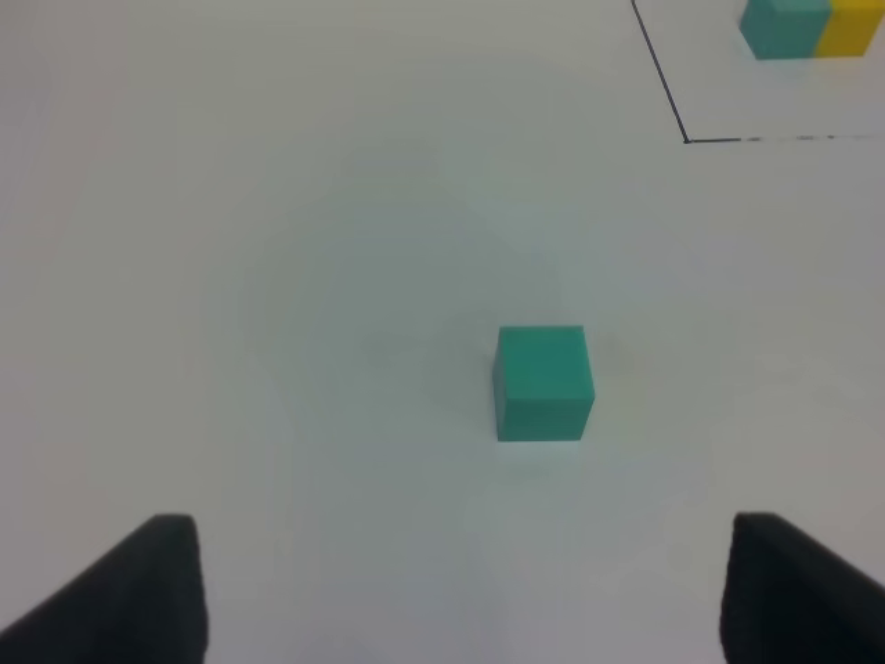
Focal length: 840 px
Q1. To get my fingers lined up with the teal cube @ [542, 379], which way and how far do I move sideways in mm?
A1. Right by 39 mm

